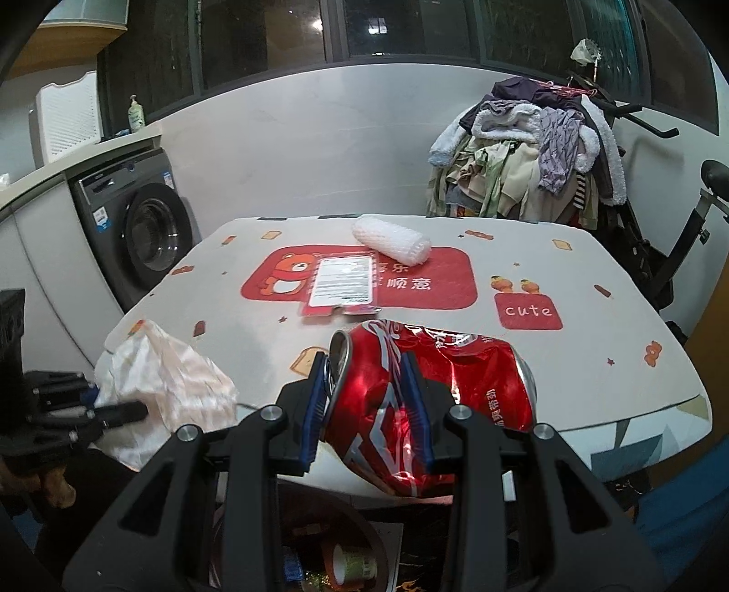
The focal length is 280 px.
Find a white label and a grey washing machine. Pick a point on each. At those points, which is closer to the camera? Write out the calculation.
White label: at (342, 285), depth ~ 40.7 cm
Grey washing machine: at (137, 228), depth ~ 90.6 cm
Depths: 40.7 < 90.6
Closer: white label
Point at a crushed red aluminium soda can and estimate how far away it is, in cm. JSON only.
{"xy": [474, 372], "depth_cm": 11.8}
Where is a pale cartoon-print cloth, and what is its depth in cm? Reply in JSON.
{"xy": [570, 283], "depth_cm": 37.3}
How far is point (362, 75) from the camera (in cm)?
94.0
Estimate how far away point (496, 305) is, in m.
0.353
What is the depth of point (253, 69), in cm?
98.8
